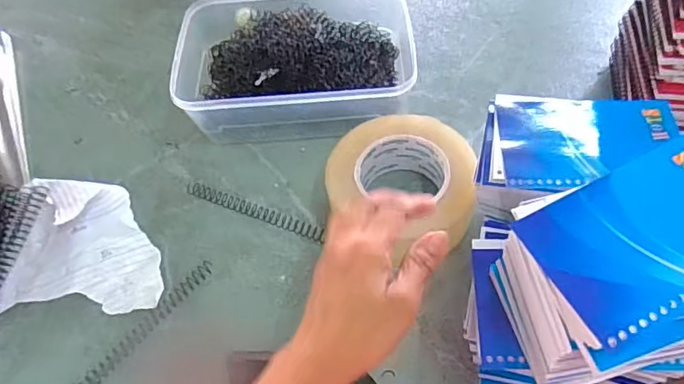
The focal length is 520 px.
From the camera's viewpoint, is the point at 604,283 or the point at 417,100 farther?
the point at 417,100

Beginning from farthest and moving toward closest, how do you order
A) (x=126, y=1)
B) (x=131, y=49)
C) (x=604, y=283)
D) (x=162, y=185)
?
(x=126, y=1) → (x=131, y=49) → (x=162, y=185) → (x=604, y=283)

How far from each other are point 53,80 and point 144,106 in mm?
120

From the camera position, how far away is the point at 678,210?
274 millimetres

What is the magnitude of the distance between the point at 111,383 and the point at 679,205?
418 mm

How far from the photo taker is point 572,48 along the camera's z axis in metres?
0.587

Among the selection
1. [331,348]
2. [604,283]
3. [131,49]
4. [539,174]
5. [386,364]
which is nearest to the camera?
[604,283]

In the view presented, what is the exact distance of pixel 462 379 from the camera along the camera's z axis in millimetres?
395

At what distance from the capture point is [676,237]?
26.6 centimetres

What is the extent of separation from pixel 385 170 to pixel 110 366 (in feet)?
0.932

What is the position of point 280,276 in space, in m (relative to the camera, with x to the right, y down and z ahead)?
(-0.052, 0.073, 0.457)

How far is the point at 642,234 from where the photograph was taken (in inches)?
10.58

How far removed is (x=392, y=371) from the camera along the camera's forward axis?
0.406 m

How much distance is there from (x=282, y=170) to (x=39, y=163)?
0.253 metres

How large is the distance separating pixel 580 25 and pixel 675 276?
44.7cm

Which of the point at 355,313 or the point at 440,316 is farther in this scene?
the point at 440,316

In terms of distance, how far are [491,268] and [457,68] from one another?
314mm

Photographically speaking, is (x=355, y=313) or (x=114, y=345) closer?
(x=355, y=313)

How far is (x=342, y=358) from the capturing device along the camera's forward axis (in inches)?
11.25

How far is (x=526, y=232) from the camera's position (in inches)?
10.70

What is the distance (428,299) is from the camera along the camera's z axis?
0.428 metres

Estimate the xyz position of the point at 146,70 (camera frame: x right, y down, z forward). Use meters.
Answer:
(-0.230, -0.144, 0.638)

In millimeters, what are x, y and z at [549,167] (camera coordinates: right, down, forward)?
(148, -18, 362)
